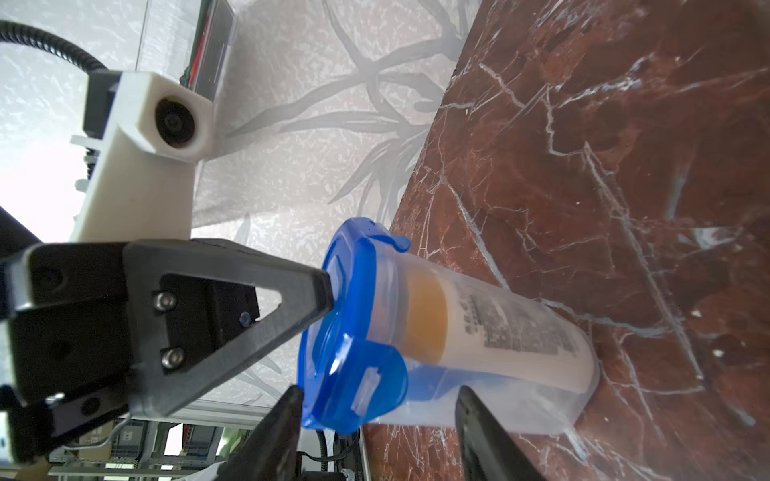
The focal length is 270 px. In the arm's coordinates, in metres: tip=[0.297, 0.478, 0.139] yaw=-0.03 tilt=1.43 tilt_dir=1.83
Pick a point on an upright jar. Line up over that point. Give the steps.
Upright jar: at (500, 345)
Going straight down, the gripper lands at: (610, 439)
Error right in the image ≈ 0.011 m (measured parallel to the ground, though from here the point appears left of the landing spot)
Error up in the image ≈ 0.024 m
Image right, in the arm's axes = (cos(yaw), sin(yaw)) = (cos(-0.03), sin(-0.03)) = (1.000, -0.030)
Image up, in the arm's axes = (-sin(yaw), cos(yaw)) = (0.030, 1.000)
Move = error right × image right + error up × image up = 0.011 × (1.000, -0.030) + 0.024 × (0.030, 1.000) = (0.012, 0.024) m
Target = tip + move = (0.297, 0.478) + (0.012, 0.024) = (0.309, 0.502) m
Distance to move = √(0.012² + 0.024²) = 0.027 m
Lined up already (within 0.02 m)? 0.027 ≥ 0.02, so no
